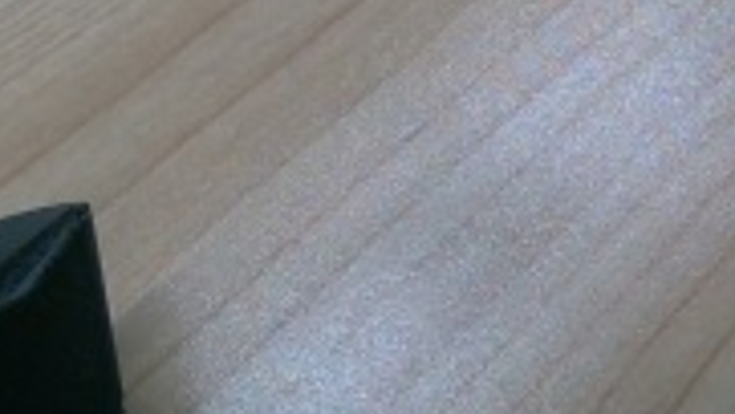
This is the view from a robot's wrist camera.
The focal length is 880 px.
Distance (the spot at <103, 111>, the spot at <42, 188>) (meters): 0.012
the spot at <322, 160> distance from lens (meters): 0.111
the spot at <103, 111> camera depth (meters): 0.117
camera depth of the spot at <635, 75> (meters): 0.111
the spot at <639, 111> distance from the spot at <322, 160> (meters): 0.040
